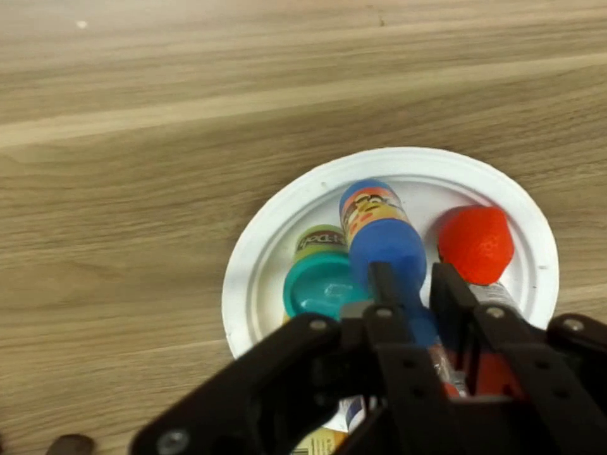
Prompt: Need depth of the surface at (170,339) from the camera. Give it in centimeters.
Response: The surface at (170,339) sits about 32.9 centimetres away.

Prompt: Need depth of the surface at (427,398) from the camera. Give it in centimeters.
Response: The surface at (427,398) sits about 8.6 centimetres away.

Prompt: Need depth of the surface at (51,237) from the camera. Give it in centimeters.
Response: The surface at (51,237) sits about 29.3 centimetres away.

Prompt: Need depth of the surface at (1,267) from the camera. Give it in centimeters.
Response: The surface at (1,267) sits about 30.1 centimetres away.

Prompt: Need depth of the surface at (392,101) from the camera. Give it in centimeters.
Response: The surface at (392,101) sits about 26.0 centimetres away.

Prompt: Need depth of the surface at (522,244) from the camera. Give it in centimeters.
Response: The surface at (522,244) sits about 29.0 centimetres away.

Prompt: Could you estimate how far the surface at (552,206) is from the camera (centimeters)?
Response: It's roughly 29.1 centimetres from the lens.

